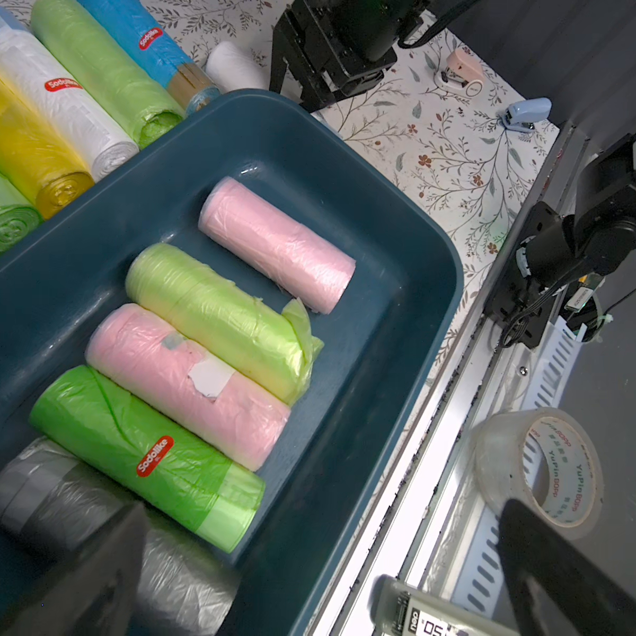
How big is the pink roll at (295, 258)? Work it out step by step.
Real span ≈ 13.1 cm
Opposite edges: (208, 197), (343, 291)
Span in pixels = √((343 - 208)² + (291 - 197)²) = 165 px
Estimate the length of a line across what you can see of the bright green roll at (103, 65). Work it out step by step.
Real span ≈ 4.6 cm
Opposite edges: (82, 85), (121, 49)
Span in pixels = √((121 - 82)² + (85 - 49)²) = 53 px
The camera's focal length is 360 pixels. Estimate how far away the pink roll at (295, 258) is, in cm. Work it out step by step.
Depth = focal length × real span / span in pixels = 360 × 13.1 / 165 = 28.6 cm
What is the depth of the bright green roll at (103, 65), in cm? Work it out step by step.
Depth = focal length × real span / span in pixels = 360 × 4.6 / 53 = 31.2 cm
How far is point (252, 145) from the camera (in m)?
0.332
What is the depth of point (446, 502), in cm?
31.2
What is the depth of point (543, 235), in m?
0.397
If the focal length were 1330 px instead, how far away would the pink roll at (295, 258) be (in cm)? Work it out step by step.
Depth = focal length × real span / span in pixels = 1330 × 13.1 / 165 = 105.6 cm
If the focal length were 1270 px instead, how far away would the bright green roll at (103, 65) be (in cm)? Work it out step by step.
Depth = focal length × real span / span in pixels = 1270 × 4.6 / 53 = 110.2 cm
